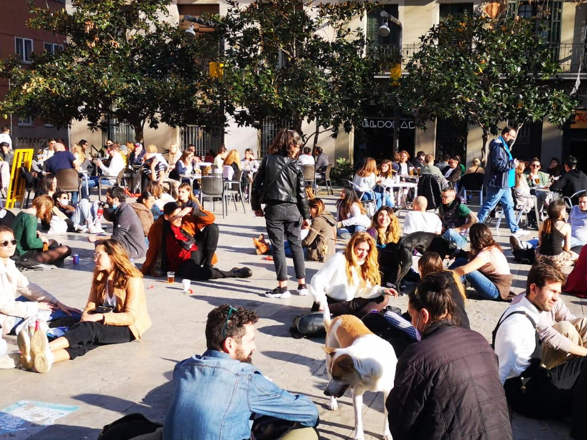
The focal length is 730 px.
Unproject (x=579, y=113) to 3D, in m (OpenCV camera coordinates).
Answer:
(9.76, -3.63, 24.34)

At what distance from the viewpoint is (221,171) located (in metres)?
17.0

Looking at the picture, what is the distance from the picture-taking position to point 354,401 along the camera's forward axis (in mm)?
4694

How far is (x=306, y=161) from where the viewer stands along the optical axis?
1911 centimetres

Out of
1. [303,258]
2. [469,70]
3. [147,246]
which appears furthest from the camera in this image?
[469,70]

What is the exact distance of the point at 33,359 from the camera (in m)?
5.88

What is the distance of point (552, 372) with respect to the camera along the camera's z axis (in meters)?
5.16

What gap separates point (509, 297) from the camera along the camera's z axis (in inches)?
332

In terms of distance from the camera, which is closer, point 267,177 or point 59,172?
point 267,177

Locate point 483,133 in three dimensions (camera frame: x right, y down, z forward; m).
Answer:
(5.66, -2.56, 21.33)

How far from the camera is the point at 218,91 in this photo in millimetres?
22644

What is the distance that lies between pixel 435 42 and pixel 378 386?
20.7 meters

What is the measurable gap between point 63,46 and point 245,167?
11.0 m

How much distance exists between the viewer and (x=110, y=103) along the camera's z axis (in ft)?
78.7

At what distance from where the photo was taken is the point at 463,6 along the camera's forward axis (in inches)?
1002

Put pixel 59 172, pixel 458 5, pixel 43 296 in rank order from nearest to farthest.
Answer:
pixel 43 296 < pixel 59 172 < pixel 458 5

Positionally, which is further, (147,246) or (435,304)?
(147,246)

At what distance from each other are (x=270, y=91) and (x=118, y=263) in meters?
15.2

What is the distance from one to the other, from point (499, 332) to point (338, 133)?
21387 millimetres

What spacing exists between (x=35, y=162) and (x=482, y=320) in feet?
46.8

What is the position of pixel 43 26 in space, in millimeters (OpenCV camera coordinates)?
(-7860, -6091, 23415)

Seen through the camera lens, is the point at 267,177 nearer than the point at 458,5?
Yes

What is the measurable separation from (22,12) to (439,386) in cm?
3281
